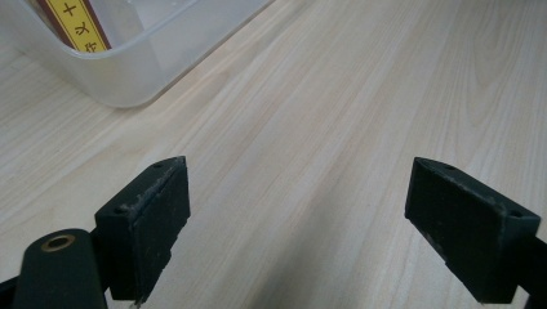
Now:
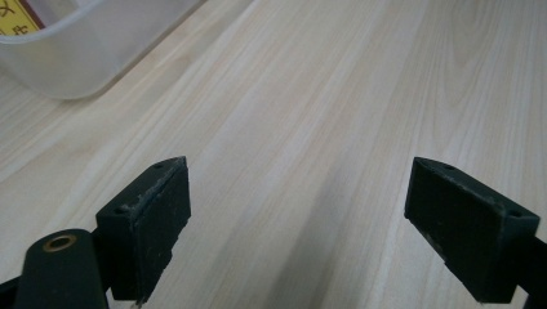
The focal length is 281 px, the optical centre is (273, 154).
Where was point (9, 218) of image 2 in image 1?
[72, 208]
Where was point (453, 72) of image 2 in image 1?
[475, 94]
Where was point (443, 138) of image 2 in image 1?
[465, 155]
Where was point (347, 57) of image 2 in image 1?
[373, 76]
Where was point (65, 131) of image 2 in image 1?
[119, 134]
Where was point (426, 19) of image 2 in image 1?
[449, 44]
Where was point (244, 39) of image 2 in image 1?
[278, 57]
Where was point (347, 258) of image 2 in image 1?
[373, 262]
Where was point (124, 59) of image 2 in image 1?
[173, 73]
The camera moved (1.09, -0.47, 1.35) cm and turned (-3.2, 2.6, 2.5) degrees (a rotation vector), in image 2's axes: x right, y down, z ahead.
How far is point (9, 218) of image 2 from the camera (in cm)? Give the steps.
Match in image 1: (72, 208)
Lens distortion: small
Without the rotation = (72, 208) rotated by (3.2, -2.6, -2.5) degrees = (57, 203)
Parallax in x = 57 - 9 = 48 px
Pixels from centre = 57 - 273 = -216 px
Depth = (focal length * move right - pixels from centre * move ahead) / parallax = (281 * 1.09 - (-216) * 1.35) / 48 = (306.29 - (-291.6)) / 48 = 597.89 / 48 = 12.5 cm
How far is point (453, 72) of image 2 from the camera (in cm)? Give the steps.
Match in image 1: (475, 94)
Lens distortion: small
Without the rotation = (475, 94) rotated by (3.2, -2.6, -2.5) degrees = (456, 71)
Parallax in x = 456 - 453 = 3 px, too small to triangulate
Depth ~ 19.7 cm
